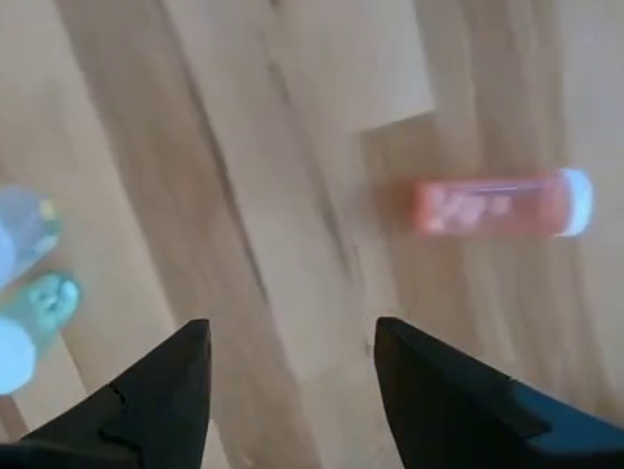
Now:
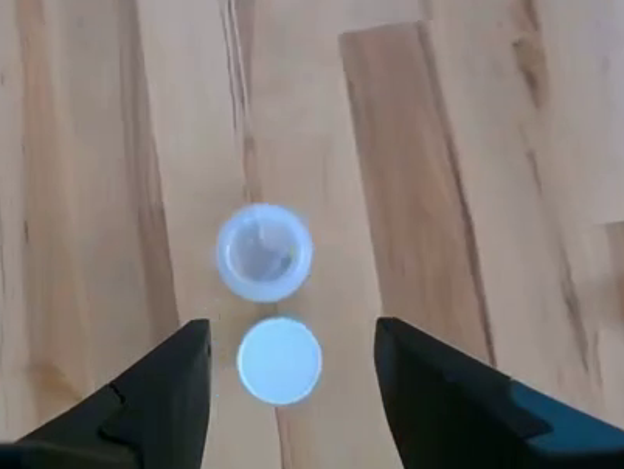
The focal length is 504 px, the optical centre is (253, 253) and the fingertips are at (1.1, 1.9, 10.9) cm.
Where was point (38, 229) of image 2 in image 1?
out of view
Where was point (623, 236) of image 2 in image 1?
[377, 142]
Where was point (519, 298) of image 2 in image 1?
[278, 221]
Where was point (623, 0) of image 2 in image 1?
out of view
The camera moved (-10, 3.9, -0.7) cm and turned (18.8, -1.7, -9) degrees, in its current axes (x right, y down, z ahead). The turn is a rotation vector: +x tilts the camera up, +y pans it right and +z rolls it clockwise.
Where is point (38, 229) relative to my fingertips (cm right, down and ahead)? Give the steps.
Same point in image 1: out of view, so can't triangulate
Depth ≈ 22.7 cm
Right of the camera = (x − centre x) × depth ÷ focal length = (38 − 253) × 22.7 ÷ 504 = -9.7 cm
Down from the camera = (y − centre y) × depth ÷ focal length = (229 − 253) × 22.7 ÷ 504 = -1.1 cm
From the fingertips = (right, down, depth) − fingertips = (-9.7, -1.1, 22.7) − (1.1, 1.9, 10.9) = (-10.8, -3.0, 11.8) cm
Would closing now pinch that exact spot? no
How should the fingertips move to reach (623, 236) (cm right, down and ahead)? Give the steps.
Same point in image 1: (377, 142)
Lens distortion: small
Without the rotation = (377, 142) rotated by (-18.8, 1.7, 9) degrees = (394, 330)
Shift in x = 394 − 623 = -229 px
Pixels from centre = 394 − 253 = 141 px
Depth = (focal length × move right − pixels from centre × move ahead) ÷ shift = (504 × (-10) − 141 × (-0.7)) ÷ (-229) = (-5040 − (-98.7)) ÷ (-229) = -4941.3 ÷ (-229) = 21.6 cm
Right of the camera = (x − centre x) × depth ÷ focal length = (623 − 253) × 21.6 ÷ 504 = 15.9 cm
Down from the camera = (y − centre y) × depth ÷ focal length = (236 − 253) × 21.6 ÷ 504 = -0.7 cm
From the fingertips = (right, down, depth) − fingertips = (15.9, -0.7, 21.6) − (1.1, 1.9, 10.9) = (14.8, -2.6, 10.7) cm
Would closing now pinch that exact spot? no
